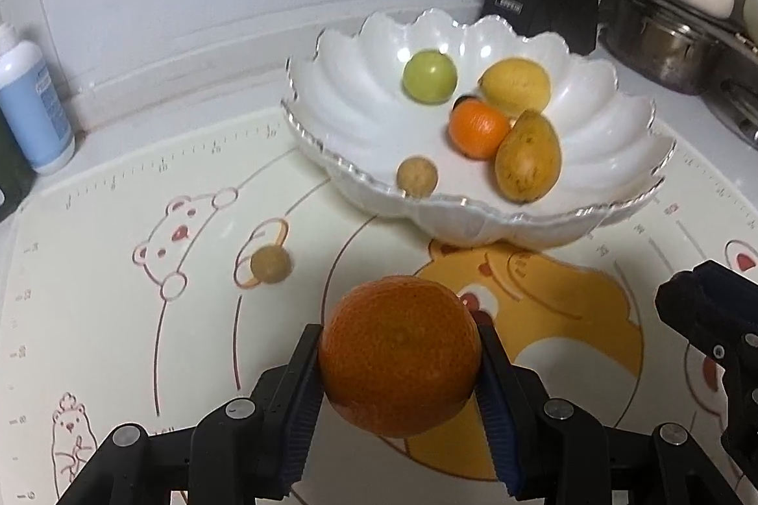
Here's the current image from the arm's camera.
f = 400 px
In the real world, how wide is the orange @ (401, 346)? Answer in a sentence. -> The physical width of the orange @ (401, 346) comes out to 4.3 cm.
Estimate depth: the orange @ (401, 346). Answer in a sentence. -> In camera coordinates, the orange @ (401, 346) has a depth of 9.3 cm.
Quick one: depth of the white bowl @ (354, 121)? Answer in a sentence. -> The distance from the camera to the white bowl @ (354, 121) is 31.2 cm.
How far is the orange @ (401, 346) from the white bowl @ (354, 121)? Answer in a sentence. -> The distance separating the orange @ (401, 346) and the white bowl @ (354, 121) is roughly 25.1 cm.
